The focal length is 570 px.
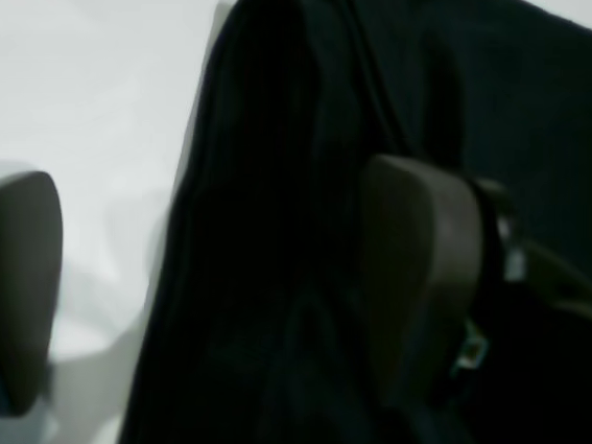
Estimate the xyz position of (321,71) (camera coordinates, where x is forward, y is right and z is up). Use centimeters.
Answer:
(14.3, 0.5, 3.6)

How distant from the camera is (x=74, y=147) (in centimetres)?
13.1

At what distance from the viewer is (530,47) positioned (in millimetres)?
186

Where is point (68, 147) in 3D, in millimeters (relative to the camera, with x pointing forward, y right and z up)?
(130, -54, 18)

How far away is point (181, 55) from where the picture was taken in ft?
0.475

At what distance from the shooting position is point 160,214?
134mm

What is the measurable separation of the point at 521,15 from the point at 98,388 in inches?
6.43

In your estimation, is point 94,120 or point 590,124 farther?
point 590,124

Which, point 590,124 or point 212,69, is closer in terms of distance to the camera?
point 212,69

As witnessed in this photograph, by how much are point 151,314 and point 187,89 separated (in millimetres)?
57

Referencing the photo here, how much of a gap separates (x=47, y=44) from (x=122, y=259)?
0.053 meters

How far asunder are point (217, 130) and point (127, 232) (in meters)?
0.033

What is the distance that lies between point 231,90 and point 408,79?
52mm

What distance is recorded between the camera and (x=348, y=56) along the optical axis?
15.0 cm

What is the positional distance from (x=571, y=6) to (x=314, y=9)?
13.0cm

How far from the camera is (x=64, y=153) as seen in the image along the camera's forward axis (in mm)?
130

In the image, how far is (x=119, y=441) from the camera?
0.403 ft

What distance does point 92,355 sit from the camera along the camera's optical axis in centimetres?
13.0

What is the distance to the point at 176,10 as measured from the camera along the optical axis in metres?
0.145

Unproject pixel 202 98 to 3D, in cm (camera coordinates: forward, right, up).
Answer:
(13.8, -2.3, 3.0)
